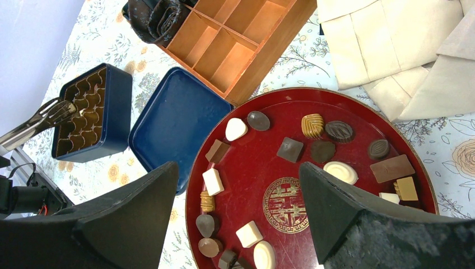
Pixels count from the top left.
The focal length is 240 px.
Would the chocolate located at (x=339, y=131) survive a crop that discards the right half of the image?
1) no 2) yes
1)

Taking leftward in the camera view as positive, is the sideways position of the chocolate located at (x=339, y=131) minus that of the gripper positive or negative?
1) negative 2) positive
1)

